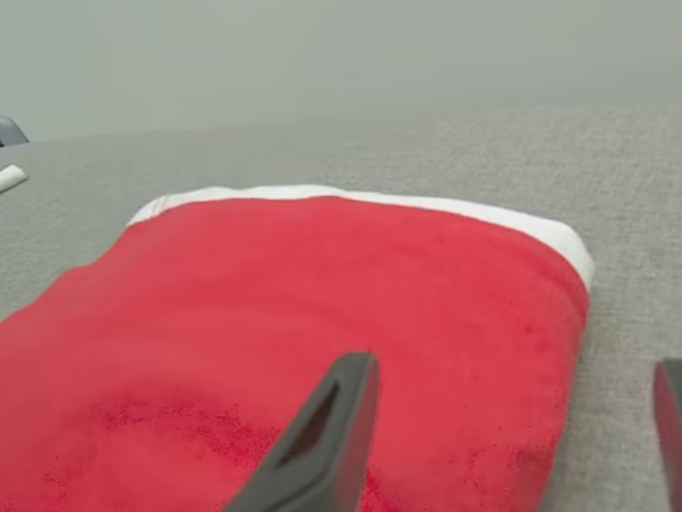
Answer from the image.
Question: What distance is the spot at [512, 439] from the camera at? I need it in millimeters.
Answer: around 133 mm

Question: i need the depth for the spot at [525, 419]
I need it in millimeters.
Answer: around 138 mm

Question: What's the distance to the spot at [308, 239] from the camera position? I need it in millimeters.
Answer: around 190 mm

Question: For this image, determine the depth of the spot at [546, 242]. I need it in millimeters.
Answer: around 177 mm

Question: I'd like the distance from the camera to the spot at [514, 69]. I need it in millimeters.
Answer: around 634 mm

Question: What's the depth to the spot at [152, 49]? I need it in millimeters.
Answer: around 867 mm

Question: Quick one: depth of the spot at [239, 441]? I need it in millimeters.
Answer: around 143 mm

Question: In the actual world, the spot at [514, 69] is how far from the spot at [546, 242]? I need it in millimeters.
Answer: around 496 mm

